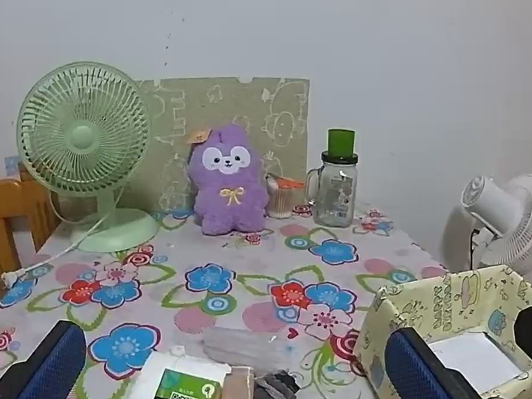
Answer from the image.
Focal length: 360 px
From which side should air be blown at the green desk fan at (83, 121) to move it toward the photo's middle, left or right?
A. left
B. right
A.
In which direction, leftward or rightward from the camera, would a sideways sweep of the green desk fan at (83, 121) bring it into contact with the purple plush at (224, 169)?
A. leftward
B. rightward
B.
